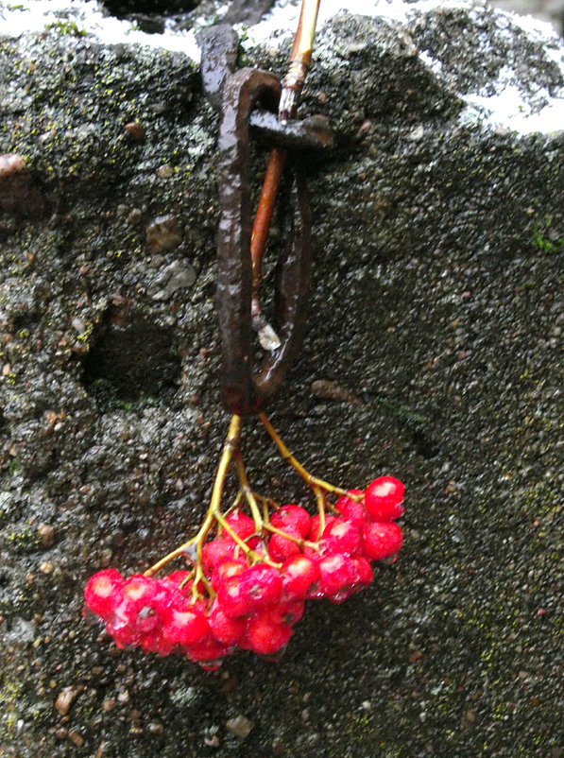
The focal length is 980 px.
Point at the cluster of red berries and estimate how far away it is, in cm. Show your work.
Pixel: (258, 584)
Endpoints: (113, 635), (402, 510)
Size in pixels = sqrt((402 - 113)**2 + (635 - 510)**2) = 315 px
Actual size ~ 6.5 cm
Distance from the camera = focal length * actual size / size in pixels = 980 * 6.5 / 315 = 20.2 cm
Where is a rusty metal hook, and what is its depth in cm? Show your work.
Pixel: (240, 255)
Endpoints: (246, 68), (260, 405)
Size in pixels = sqrt((260 - 246)**2 + (405 - 68)**2) = 337 px
Actual size ~ 7.1 cm
Distance from the camera = focal length * actual size / size in pixels = 980 * 7.1 / 337 = 20.6 cm
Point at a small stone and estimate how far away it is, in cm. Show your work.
Pixel: (172, 280)
Endpoints: (151, 296), (192, 267)
Size in pixels = sqrt((192 - 151)**2 + (296 - 267)**2) = 50 px
Actual size ~ 1.2 cm
Distance from the camera = focal length * actual size / size in pixels = 980 * 1.2 / 50 = 23.5 cm
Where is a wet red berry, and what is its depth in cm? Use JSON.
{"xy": [104, 593], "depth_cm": 20.3}
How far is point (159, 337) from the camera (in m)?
0.238
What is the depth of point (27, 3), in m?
0.237
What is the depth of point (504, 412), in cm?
24.8
